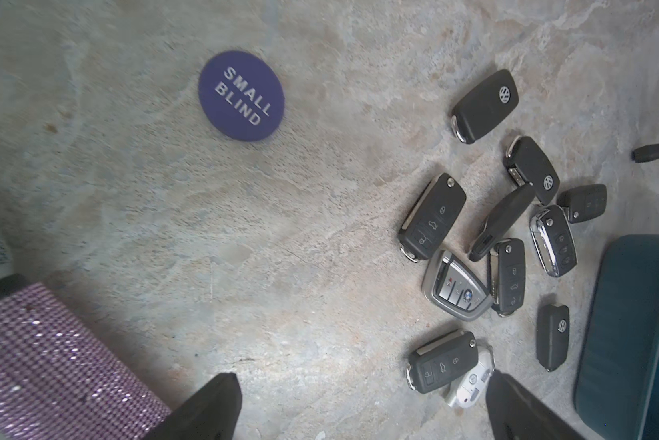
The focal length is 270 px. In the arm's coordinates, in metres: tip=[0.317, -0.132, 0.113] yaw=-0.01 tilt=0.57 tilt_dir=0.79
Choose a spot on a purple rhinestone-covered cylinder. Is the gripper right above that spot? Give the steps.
Purple rhinestone-covered cylinder: pixel (71, 404)
Going straight down, the gripper lands at: (306, 297)
Gap right in the image ≈ -0.108 m
Gap up in the image ≈ -0.021 m
Image right, in the arm's axes = (cos(yaw), sin(yaw)) = (cos(-0.01), sin(-0.01)) = (1.000, -0.010)
Image up, in the arm's axes = (-sin(yaw), cos(yaw)) = (0.010, 1.000)
Move = gap right × image right + gap up × image up = -0.108 × (1.000, -0.010) + (-0.021) × (0.010, 1.000) = (-0.108, -0.020) m
New position = tip + move = (0.317, -0.132) + (-0.108, -0.020) = (0.209, -0.152) m
Length of the move = √((-0.108)² + (-0.020)²) = 0.110 m
Lined up (within 0.02 m)? 0.110 ≥ 0.02, so no
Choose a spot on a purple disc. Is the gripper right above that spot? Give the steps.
Purple disc: pixel (239, 85)
Going straight down, the gripper lands at: (306, 297)
Gap right in the image ≈ -0.038 m
Gap up in the image ≈ 0.124 m
Image right, in the arm's axes = (cos(yaw), sin(yaw)) = (cos(-0.01), sin(-0.01)) = (1.000, -0.010)
Image up, in the arm's axes = (-sin(yaw), cos(yaw)) = (0.010, 1.000)
Move = gap right × image right + gap up × image up = -0.038 × (1.000, -0.010) + 0.124 × (0.010, 1.000) = (-0.037, 0.124) m
New position = tip + move = (0.317, -0.132) + (-0.037, 0.124) = (0.280, -0.008) m
Length of the move = √((-0.037)² + 0.124²) = 0.129 m
Lined up (within 0.02 m)? 0.129 ≥ 0.02, so no
